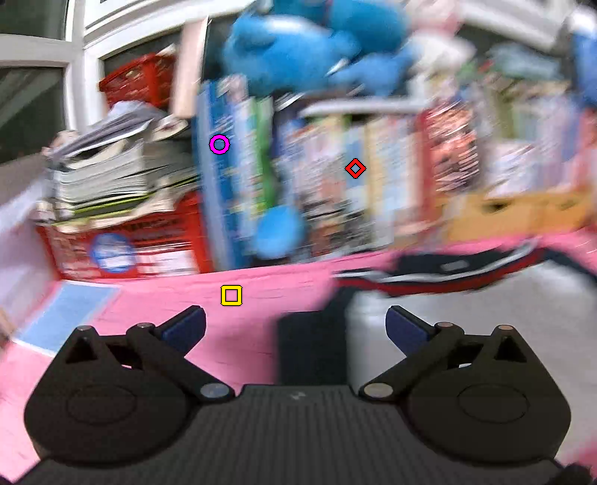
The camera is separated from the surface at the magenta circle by thirty-six centimetres.
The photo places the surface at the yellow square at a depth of thirty-six centimetres.
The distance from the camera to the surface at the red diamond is forty-three centimetres.
